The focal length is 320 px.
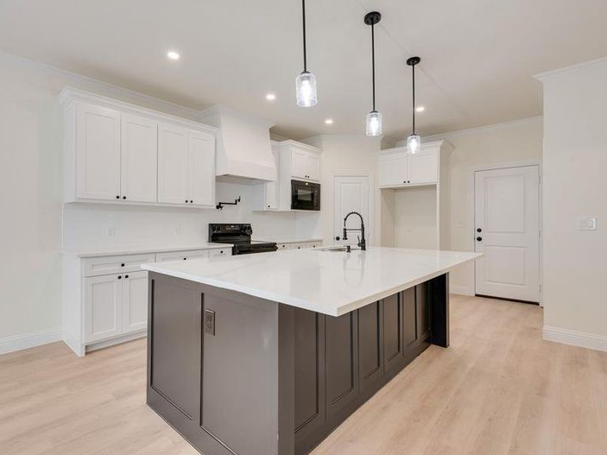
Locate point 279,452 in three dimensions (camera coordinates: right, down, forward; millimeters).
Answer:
(-102, 909, 1334)

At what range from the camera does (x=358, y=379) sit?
2.06 meters

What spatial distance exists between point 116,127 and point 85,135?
0.30 meters

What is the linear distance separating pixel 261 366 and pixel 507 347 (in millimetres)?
2756

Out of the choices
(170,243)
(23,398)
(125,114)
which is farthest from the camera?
(170,243)

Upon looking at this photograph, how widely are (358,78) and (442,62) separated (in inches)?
31.1

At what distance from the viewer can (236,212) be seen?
4638 mm

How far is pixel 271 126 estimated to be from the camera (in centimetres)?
474

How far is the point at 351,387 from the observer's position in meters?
2.00

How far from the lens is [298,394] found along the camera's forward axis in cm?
161

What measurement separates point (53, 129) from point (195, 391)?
2.91 metres

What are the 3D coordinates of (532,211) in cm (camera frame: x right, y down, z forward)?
(325, -23, 477)

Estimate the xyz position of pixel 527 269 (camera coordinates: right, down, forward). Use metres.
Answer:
(3.20, 0.60, 4.81)

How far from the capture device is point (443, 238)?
5.25 metres

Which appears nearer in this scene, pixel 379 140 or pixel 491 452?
pixel 491 452

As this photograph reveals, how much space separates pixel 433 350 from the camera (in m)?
3.03

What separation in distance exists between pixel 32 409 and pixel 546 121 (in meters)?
4.92

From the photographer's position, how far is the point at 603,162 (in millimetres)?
3111

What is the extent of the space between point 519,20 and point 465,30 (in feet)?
1.16

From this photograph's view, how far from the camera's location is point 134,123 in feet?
10.5

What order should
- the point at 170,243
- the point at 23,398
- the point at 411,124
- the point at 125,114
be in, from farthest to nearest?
the point at 411,124 > the point at 170,243 > the point at 125,114 > the point at 23,398

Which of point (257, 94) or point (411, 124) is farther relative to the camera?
point (411, 124)

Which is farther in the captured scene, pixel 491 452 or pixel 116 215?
pixel 116 215
